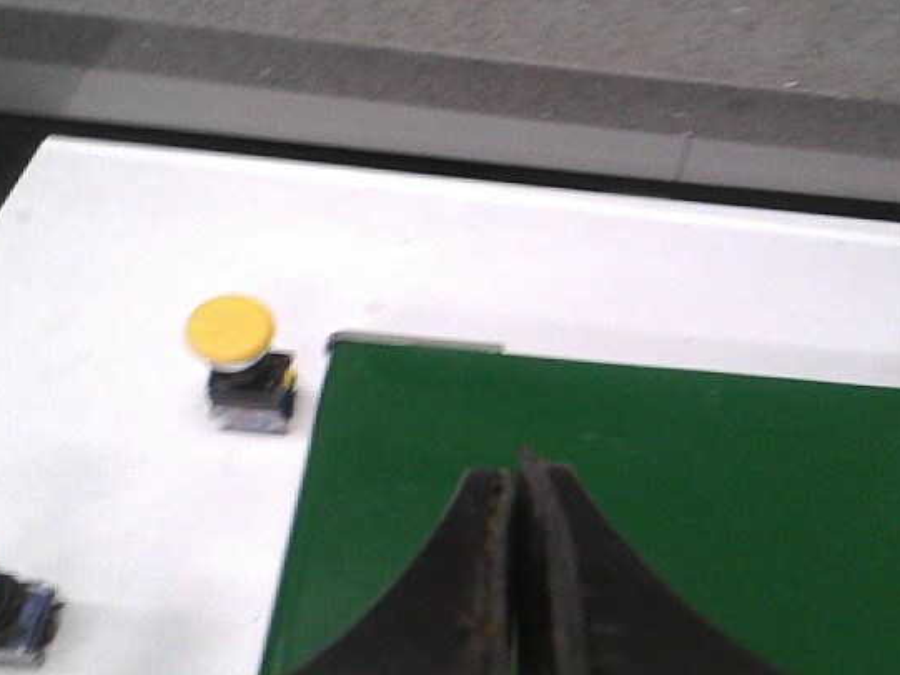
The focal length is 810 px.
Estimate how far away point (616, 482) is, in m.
0.335
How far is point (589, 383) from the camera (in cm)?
36.2
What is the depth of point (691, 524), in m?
0.326
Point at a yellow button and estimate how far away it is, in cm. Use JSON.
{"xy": [232, 328], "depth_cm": 36.2}
